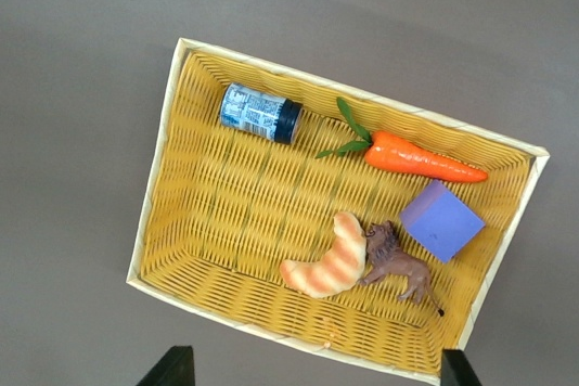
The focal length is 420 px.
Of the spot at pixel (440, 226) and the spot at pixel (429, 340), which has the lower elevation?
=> spot at pixel (429, 340)
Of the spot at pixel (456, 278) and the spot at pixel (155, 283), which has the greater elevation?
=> spot at pixel (155, 283)
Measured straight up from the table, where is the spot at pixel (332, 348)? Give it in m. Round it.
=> 0.06
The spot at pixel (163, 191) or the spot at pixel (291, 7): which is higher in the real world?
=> spot at pixel (163, 191)
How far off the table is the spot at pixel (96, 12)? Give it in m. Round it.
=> 0.00
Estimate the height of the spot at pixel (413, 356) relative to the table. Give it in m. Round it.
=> 0.05
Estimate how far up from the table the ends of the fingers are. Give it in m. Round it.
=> 0.35
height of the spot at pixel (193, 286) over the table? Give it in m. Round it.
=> 0.04
